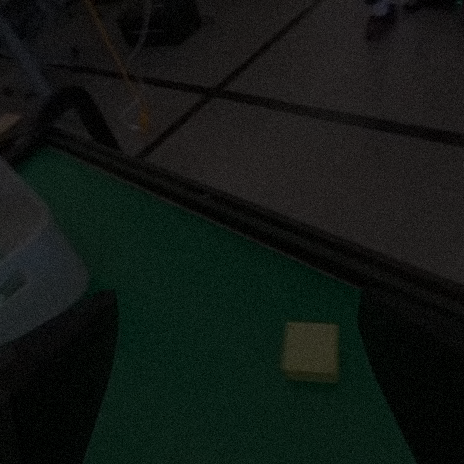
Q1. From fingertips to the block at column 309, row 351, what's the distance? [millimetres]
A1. 150

